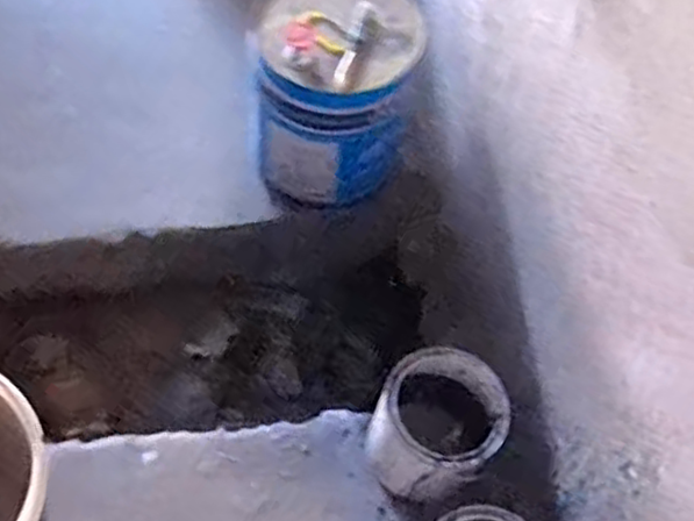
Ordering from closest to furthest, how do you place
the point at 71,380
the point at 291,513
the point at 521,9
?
the point at 521,9, the point at 291,513, the point at 71,380

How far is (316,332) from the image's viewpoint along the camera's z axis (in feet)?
5.431

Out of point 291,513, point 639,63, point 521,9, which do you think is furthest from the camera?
point 291,513

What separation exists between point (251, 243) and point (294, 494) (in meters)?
0.560

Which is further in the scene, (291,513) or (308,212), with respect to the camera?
(308,212)

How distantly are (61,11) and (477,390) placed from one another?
1.202 meters

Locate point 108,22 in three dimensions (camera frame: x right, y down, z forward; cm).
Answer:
(-50.6, -50.5, 168.8)

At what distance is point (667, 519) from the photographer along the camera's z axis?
0.926 metres

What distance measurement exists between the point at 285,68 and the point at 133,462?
0.651 metres

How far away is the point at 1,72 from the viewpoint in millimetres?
1666

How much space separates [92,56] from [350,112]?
67.4 cm

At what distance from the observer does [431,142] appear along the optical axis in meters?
1.510

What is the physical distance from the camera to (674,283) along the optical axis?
0.851m

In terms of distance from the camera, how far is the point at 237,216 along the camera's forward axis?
159.4cm

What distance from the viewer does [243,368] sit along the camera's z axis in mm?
1627

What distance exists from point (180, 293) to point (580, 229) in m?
0.862

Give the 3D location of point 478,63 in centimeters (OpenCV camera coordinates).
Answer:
(20.2, -30.5, 126.3)

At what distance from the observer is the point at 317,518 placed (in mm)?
1207

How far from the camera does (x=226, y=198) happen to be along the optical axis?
1.579 meters

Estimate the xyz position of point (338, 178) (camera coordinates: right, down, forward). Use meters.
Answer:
(-0.015, -0.141, 1.393)

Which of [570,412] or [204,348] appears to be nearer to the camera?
[570,412]

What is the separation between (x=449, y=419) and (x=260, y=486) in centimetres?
30.5

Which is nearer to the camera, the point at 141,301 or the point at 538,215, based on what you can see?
the point at 538,215
